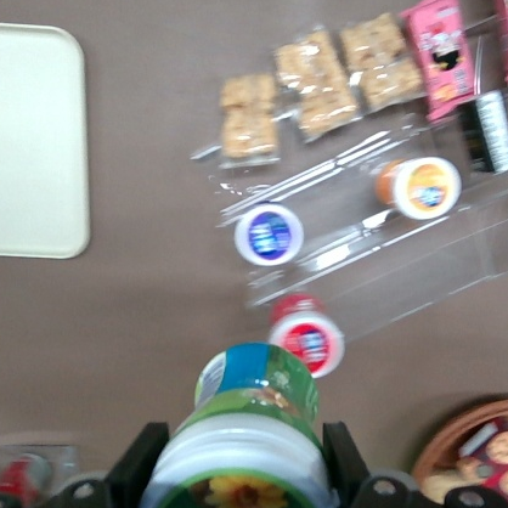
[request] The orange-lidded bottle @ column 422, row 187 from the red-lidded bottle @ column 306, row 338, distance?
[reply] About 17.1 cm.
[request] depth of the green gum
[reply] About 11.7 cm.
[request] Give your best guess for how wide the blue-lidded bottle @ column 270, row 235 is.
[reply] About 6.1 cm.
